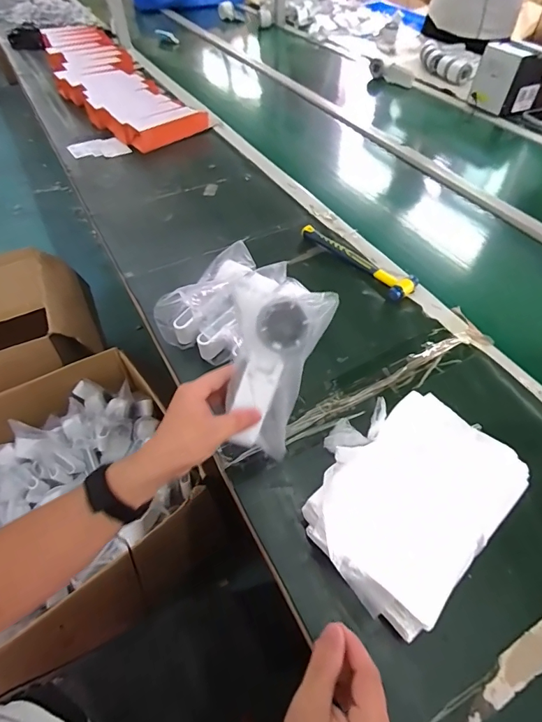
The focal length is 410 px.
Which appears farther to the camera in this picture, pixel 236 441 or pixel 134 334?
pixel 134 334

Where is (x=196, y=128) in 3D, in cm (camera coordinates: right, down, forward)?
(-19.6, -61.5, 107.7)

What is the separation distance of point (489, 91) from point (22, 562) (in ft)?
4.78

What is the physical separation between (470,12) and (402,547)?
197.2 cm

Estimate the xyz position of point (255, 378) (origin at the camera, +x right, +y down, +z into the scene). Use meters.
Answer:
(-0.017, 0.018, 0.440)

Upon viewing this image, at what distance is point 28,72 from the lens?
4.767 ft

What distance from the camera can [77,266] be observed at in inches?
70.85

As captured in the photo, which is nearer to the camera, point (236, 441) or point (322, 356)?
point (236, 441)

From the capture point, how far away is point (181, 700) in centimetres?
57.6

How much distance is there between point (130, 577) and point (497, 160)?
4.980 ft

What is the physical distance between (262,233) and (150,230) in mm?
226

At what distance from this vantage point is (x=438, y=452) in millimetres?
457

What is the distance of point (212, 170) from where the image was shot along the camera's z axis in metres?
0.97

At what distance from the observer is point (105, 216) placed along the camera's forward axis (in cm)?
83.8

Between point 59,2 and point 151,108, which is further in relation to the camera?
point 59,2

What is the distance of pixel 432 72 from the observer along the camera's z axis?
1.37 metres

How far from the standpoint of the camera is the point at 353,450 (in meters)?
0.46

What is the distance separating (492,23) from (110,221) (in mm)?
1686

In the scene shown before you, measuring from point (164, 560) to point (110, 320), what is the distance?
123.9 centimetres

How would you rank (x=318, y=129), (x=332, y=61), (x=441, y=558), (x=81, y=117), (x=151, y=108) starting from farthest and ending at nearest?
1. (x=332, y=61)
2. (x=318, y=129)
3. (x=81, y=117)
4. (x=151, y=108)
5. (x=441, y=558)

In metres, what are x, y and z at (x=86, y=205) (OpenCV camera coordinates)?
(-0.384, -0.324, 0.851)

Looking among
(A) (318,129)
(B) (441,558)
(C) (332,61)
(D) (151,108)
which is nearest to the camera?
(B) (441,558)

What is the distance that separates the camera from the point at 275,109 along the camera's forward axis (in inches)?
65.63
